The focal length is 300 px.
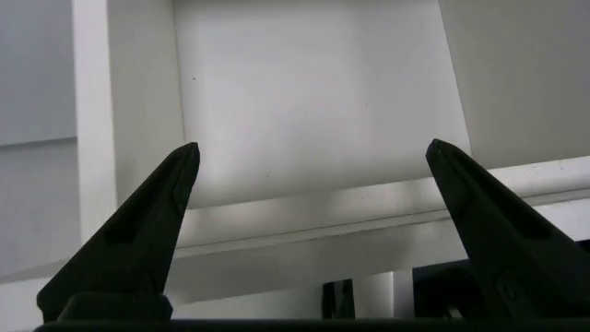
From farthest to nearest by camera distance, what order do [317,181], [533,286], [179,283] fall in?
1. [317,181]
2. [179,283]
3. [533,286]

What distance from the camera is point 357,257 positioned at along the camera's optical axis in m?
0.150

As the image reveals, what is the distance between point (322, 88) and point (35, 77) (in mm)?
278

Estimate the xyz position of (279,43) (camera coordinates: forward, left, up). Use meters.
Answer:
(0.304, 0.014, 0.128)

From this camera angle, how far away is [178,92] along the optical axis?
0.282m

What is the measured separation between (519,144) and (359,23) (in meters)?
0.188

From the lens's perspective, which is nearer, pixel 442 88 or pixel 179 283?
pixel 179 283

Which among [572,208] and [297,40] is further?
[297,40]

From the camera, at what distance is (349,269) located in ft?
0.491

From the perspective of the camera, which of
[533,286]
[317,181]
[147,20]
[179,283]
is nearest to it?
[533,286]

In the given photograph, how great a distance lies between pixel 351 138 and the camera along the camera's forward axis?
29.8 centimetres

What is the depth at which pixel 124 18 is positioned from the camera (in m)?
0.187

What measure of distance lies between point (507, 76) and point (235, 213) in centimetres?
26.1

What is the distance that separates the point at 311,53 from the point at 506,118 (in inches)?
7.47

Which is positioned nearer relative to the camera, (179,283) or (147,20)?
(179,283)

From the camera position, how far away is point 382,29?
1.019 feet

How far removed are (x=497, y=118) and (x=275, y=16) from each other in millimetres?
235

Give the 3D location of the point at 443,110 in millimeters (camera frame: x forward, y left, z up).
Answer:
(309, -155, 62)

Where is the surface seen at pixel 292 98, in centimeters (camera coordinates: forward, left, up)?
(29.9, 0.1, 7.1)

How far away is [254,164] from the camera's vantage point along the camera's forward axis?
0.947 feet

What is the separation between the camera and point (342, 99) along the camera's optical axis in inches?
11.92

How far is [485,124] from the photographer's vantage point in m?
0.286

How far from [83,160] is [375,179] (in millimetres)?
235
